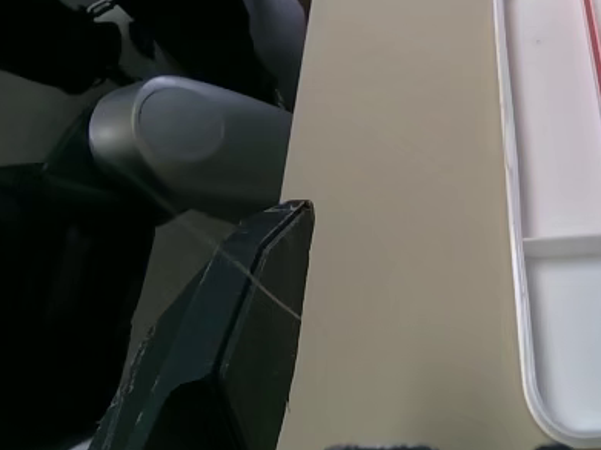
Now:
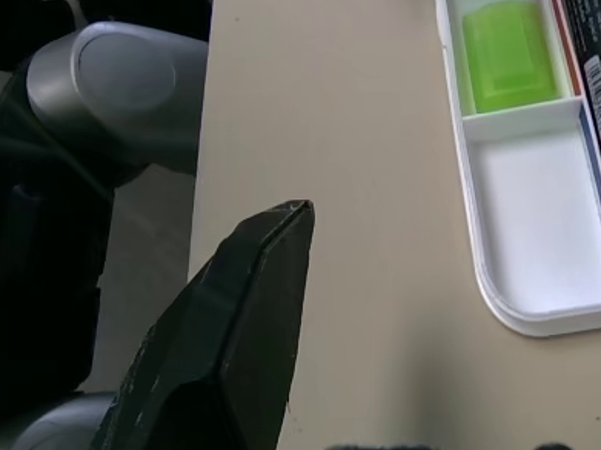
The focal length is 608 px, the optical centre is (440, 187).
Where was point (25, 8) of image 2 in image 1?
[78, 30]
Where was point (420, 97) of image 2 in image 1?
[480, 207]
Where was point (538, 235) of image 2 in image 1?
[581, 353]
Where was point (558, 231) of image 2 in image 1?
[599, 351]
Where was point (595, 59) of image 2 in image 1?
out of view
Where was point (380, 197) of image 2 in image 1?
[437, 298]
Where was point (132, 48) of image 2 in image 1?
[194, 101]
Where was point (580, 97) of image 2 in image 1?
out of view
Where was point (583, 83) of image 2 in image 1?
out of view
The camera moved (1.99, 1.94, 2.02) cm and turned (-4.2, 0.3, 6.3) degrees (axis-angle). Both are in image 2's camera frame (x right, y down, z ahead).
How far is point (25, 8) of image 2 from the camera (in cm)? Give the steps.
In image 1: (78, 30)
Lens distortion: too large to triangulate
Estimated depth ≈ 94.3 cm
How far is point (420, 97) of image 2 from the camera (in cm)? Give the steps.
In image 1: (480, 207)
Lens distortion: small
Corrected for the turn = (480, 207) rotated by (4.2, -0.3, -6.3) degrees = (476, 158)
Shift in y = 158 - 97 = 61 px
Pixels from centre = 158 - 187 = -29 px
Depth = (focal length × move down - pixels from centre × move ahead) / shift = (608 × 1.94 - (-29) × 2.02) / 61 = (1179.52 - (-58.58)) / 61 = 1238.1 / 61 = 20.3 cm
